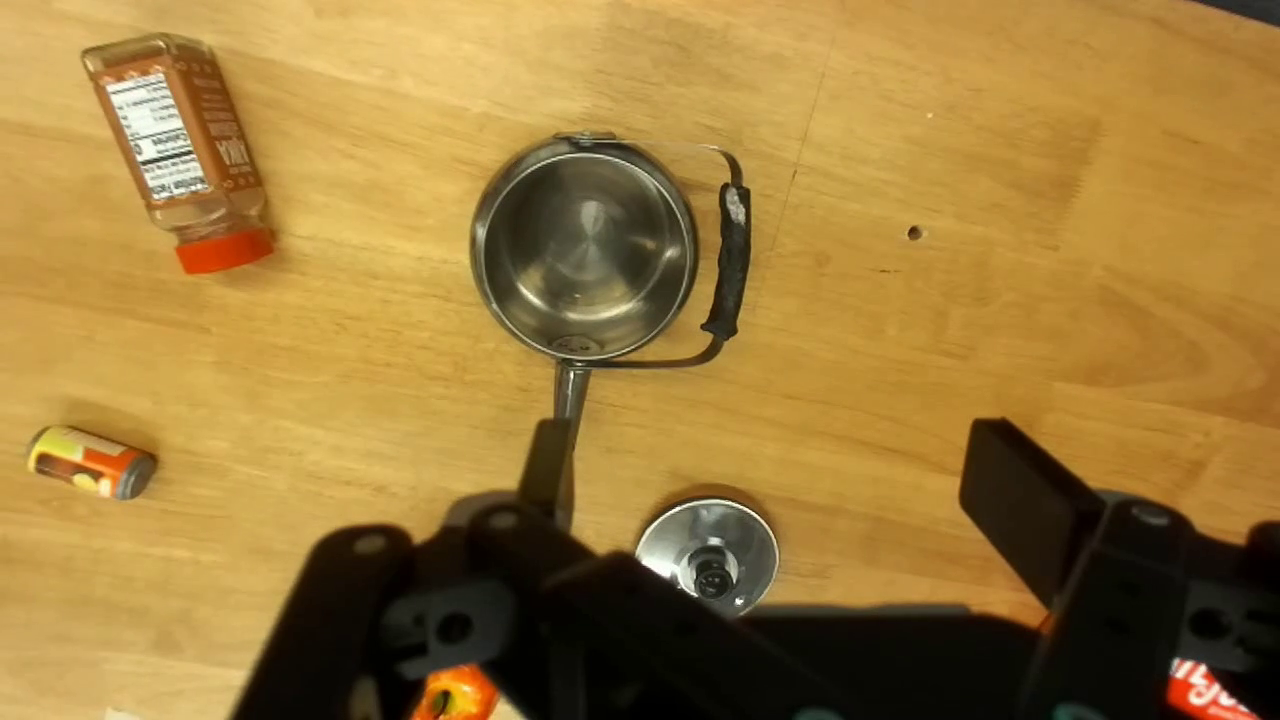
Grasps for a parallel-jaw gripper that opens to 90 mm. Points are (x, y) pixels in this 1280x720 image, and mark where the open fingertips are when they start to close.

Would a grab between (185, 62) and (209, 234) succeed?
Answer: No

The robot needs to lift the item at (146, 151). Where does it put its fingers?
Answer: [[116, 167], [279, 135]]

